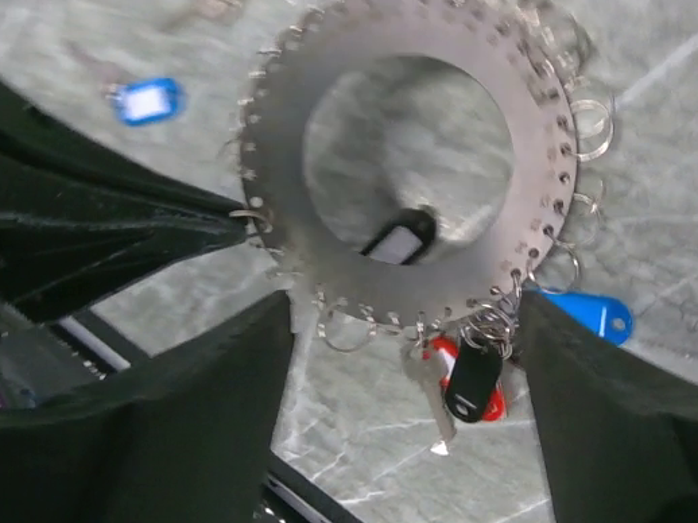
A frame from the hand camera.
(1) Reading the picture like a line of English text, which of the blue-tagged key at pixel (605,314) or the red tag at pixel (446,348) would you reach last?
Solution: the blue-tagged key
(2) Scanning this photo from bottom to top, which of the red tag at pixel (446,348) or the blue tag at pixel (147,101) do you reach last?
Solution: the blue tag
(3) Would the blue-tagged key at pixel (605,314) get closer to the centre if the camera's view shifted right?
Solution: yes
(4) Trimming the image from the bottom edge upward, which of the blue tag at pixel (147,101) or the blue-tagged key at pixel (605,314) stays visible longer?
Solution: the blue tag
